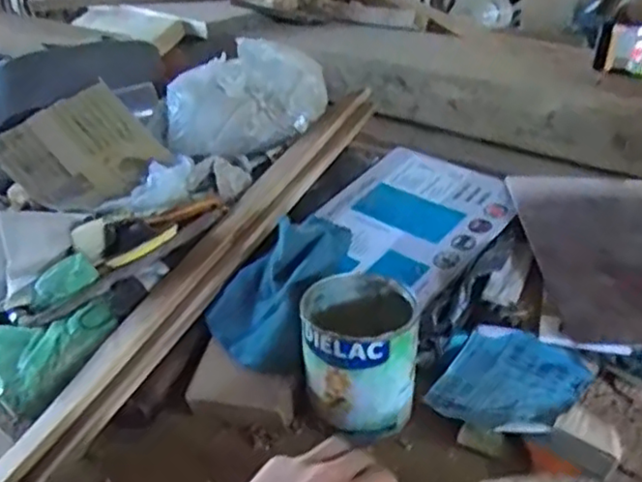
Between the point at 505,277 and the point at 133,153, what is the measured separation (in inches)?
23.58

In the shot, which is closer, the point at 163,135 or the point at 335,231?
the point at 335,231

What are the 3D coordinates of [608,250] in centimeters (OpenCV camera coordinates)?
(29.0, 1.0, 66.9)

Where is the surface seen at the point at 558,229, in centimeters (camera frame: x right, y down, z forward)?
(25.6, -1.2, 71.5)

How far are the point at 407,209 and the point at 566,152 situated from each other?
0.440 meters

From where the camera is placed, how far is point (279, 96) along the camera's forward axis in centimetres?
94.9

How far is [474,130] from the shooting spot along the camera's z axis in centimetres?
119.1

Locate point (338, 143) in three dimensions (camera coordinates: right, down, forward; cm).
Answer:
(2.4, -13.4, 91.4)

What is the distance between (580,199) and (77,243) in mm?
576

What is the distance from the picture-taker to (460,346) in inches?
25.58

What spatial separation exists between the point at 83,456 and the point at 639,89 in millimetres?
953

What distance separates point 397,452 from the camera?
552mm

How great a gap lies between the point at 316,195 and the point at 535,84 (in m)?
0.490

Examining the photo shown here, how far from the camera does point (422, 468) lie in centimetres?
53.8

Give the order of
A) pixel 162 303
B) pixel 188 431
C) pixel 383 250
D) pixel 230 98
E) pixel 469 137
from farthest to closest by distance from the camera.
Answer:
pixel 469 137, pixel 230 98, pixel 383 250, pixel 162 303, pixel 188 431

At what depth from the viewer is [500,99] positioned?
1146 mm

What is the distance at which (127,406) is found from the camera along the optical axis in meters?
0.566

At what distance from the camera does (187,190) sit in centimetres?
89.4

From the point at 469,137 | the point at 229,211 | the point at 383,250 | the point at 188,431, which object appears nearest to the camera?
the point at 188,431

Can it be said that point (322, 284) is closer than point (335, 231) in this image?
Yes

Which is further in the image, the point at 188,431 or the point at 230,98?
the point at 230,98

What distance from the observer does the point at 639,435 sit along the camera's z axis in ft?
1.887

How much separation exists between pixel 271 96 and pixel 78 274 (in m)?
0.396
